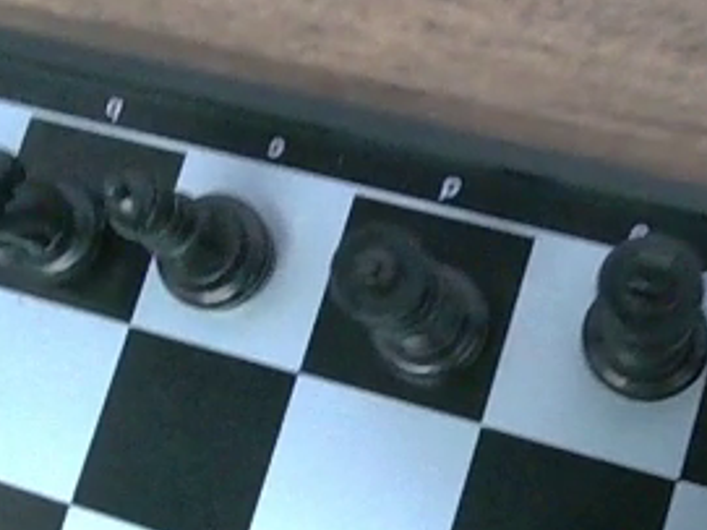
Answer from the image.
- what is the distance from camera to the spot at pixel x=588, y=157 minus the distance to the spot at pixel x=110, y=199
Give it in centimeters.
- 3.7 cm.
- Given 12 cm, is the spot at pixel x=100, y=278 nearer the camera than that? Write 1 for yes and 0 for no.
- 0
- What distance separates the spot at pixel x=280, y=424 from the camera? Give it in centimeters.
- 16.7 cm.
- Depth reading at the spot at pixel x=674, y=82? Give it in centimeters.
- 18.2 cm.
